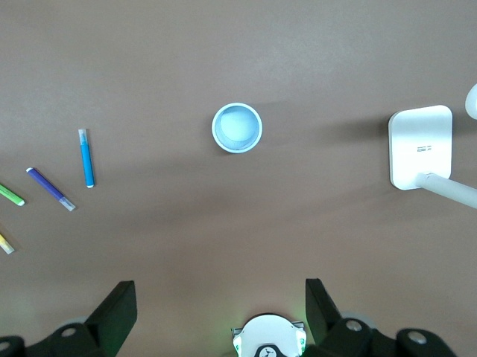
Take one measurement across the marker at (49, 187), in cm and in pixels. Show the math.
True size ≈ 13.2 cm
Edge pixels: (28, 168), (73, 209)
Size in pixels = √((73 − 28)² + (209 − 168)²) = 61 px
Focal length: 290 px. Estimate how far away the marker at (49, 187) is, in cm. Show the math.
Distance = focal length × true size ÷ size in pixels = 290 × 13.2 ÷ 61 = 62.8 cm
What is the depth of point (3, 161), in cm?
65.5
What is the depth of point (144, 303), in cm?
74.0
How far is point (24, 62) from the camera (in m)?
0.595
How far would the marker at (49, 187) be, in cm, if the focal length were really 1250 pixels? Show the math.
Distance = focal length × true size ÷ size in pixels = 1250 × 13.2 ÷ 61 = 270.5 cm
